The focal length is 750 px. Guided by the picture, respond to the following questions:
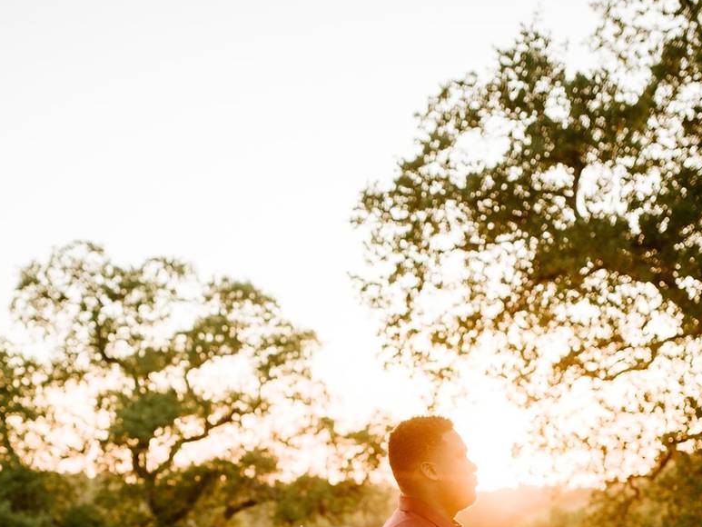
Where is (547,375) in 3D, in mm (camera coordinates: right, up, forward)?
(3885, -2223, 15109)

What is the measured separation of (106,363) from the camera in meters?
30.3

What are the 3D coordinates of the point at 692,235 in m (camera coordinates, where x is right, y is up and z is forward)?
(5.71, 0.47, 12.80)

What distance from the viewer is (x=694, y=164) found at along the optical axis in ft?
45.3

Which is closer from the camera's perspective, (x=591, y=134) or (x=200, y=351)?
(x=591, y=134)

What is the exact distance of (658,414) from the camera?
14.2 m

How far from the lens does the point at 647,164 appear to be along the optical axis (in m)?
14.0

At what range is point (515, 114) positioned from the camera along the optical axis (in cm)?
1507

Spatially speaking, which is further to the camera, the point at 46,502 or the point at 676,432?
the point at 46,502

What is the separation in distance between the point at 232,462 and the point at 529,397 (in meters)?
17.5

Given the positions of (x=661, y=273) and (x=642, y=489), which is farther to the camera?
(x=642, y=489)

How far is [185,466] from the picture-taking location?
2977 centimetres

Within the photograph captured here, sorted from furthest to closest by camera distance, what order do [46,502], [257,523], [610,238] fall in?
[257,523], [46,502], [610,238]

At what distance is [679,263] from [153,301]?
2255cm

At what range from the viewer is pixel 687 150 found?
46.9ft

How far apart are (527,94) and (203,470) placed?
20.8 meters

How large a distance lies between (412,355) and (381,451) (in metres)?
14.1

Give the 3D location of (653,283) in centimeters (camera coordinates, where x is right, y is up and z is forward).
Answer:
(535, -36, 1353)

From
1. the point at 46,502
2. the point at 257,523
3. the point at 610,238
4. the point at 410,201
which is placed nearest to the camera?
the point at 610,238

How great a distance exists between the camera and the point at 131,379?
30.1 meters

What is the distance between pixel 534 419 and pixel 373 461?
1468cm

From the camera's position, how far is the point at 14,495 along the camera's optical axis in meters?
28.3

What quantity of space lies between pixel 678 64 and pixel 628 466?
766 centimetres
